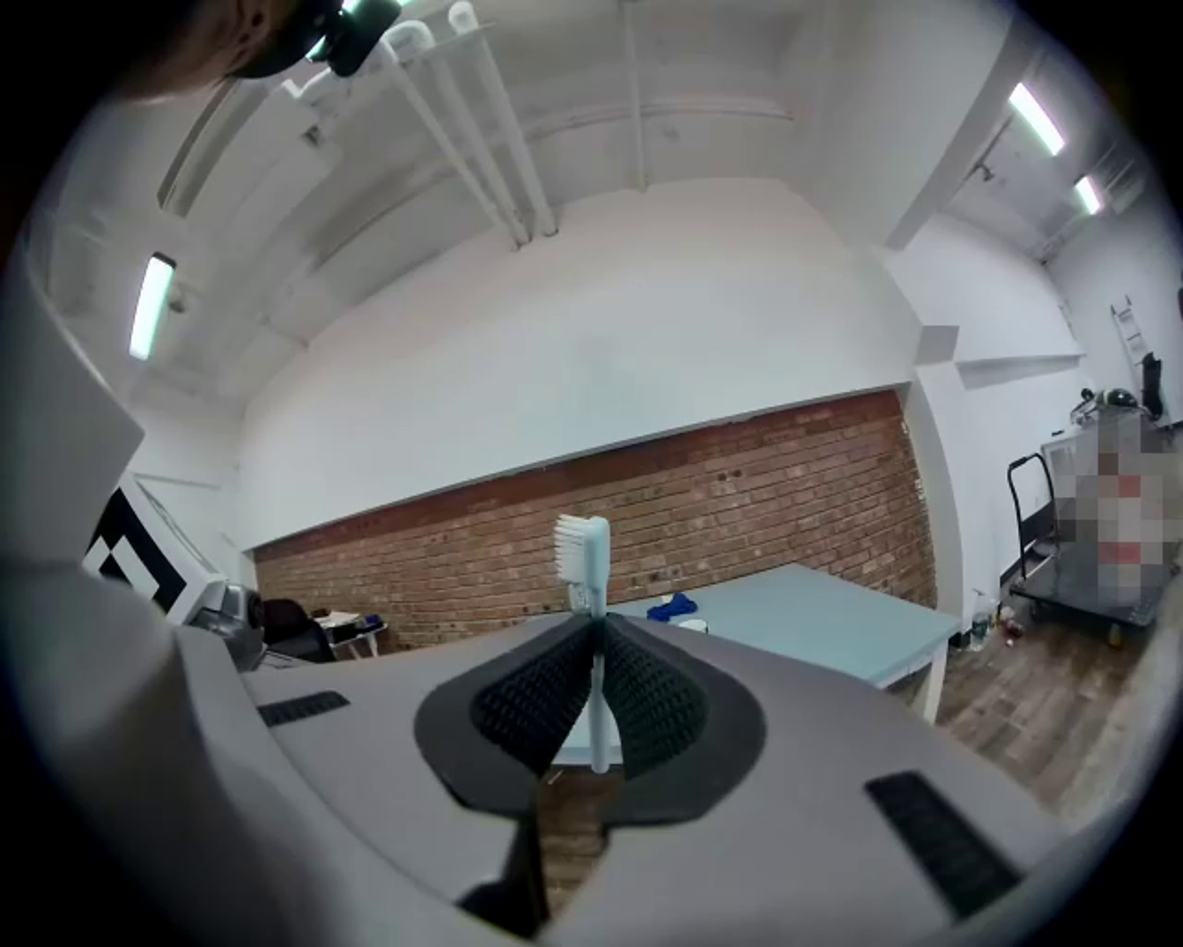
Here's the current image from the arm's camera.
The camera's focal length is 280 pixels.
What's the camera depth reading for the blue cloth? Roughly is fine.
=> 91 cm.
